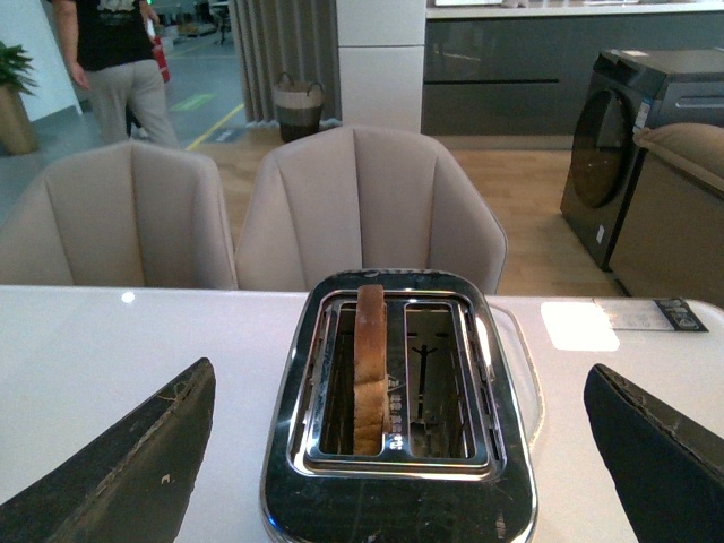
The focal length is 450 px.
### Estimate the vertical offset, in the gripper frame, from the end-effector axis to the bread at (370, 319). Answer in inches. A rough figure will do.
down by 4in

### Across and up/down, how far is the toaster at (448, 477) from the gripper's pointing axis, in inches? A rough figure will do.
right by 1in / down by 6in

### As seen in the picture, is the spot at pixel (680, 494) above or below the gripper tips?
below

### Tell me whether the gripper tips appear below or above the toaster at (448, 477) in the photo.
above

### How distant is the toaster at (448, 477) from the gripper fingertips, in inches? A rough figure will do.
~6in

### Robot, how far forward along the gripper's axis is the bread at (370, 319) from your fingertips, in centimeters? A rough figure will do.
~17cm

